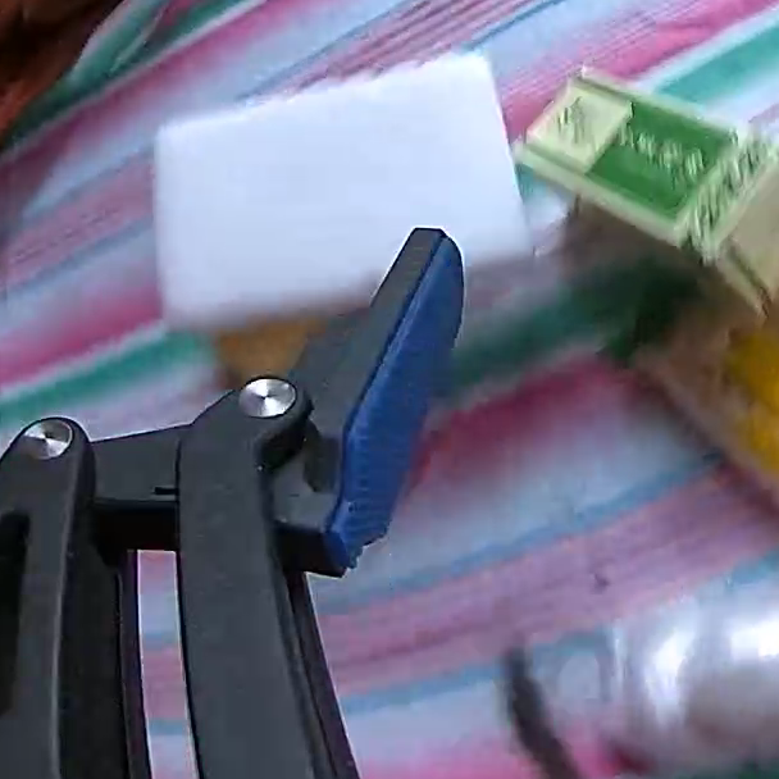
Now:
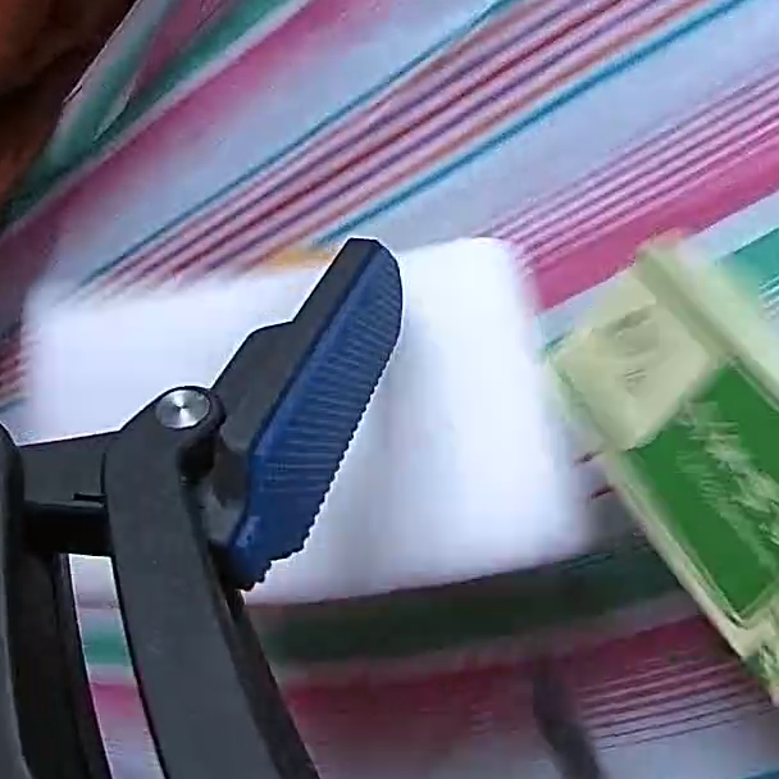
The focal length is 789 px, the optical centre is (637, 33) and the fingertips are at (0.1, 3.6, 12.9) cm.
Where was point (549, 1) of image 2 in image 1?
out of view
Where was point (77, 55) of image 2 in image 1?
[101, 4]
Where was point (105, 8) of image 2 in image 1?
out of view
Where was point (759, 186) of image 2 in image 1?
[633, 69]
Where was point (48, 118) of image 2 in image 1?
[64, 56]
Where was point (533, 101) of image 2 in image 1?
[488, 26]
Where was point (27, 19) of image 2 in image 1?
out of view
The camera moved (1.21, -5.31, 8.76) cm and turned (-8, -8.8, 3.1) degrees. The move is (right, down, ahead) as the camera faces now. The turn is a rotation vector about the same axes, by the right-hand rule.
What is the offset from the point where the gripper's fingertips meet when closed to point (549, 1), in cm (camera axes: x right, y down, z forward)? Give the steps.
Same point in image 1: out of view, so can't triangulate
Estimated depth ≈ 18.6 cm
Right of the camera = (x - centre x) * depth / focal length = (549 - 637) * 18.6 / 789 = -2.1 cm
Down from the camera = (y - centre y) * depth / focal length = (1 - 33) * 18.6 / 789 = -0.8 cm
From the fingertips = (right, down, depth) - fingertips = (-2.1, -0.8, 18.6) - (0.1, 3.6, 12.9) = (-2.2, -4.4, 5.7) cm
Between the fingers? no
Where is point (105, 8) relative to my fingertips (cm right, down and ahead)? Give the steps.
Same point in image 1: out of view, so can't triangulate
Estimated depth ≈ 22.9 cm
Right of the camera ≈ -18.5 cm
Down from the camera ≈ -0.9 cm
From the fingertips = (right, down, depth) - fingertips = (-18.5, -0.9, 22.9) - (0.1, 3.6, 12.9) = (-18.6, -4.5, 10.0) cm
Between the fingers? no
